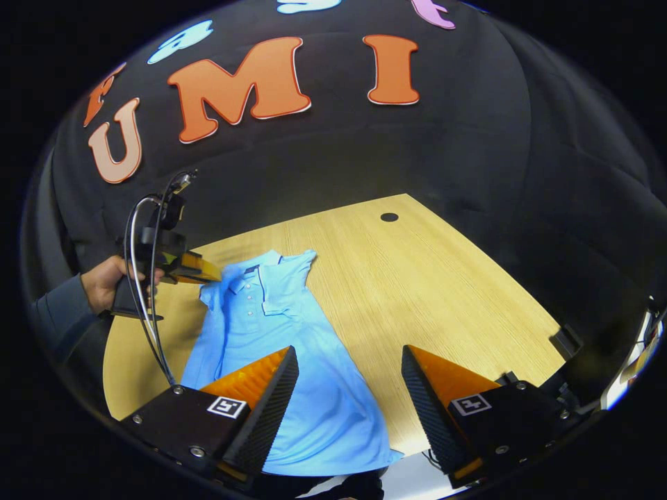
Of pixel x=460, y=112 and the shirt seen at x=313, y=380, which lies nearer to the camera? The shirt seen at x=313, y=380, I think.
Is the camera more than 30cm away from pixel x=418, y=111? yes
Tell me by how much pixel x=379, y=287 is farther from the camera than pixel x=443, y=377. by 31.8cm
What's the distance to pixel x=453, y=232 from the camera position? It's roughly 50.7cm from the lens.
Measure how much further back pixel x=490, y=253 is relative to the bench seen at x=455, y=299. Depth difference is 40.1cm.
